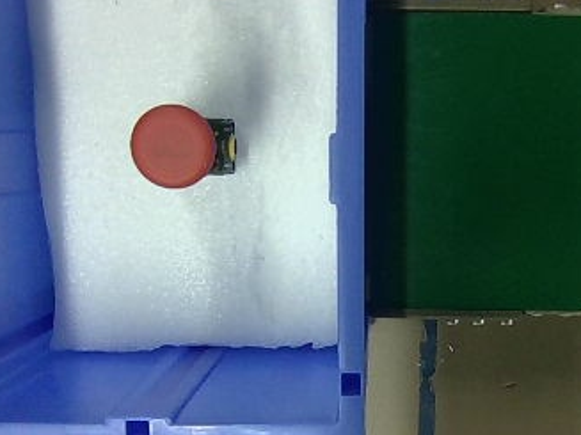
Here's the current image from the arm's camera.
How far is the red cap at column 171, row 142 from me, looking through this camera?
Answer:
approximately 0.373 m
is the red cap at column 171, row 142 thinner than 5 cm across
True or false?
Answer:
true
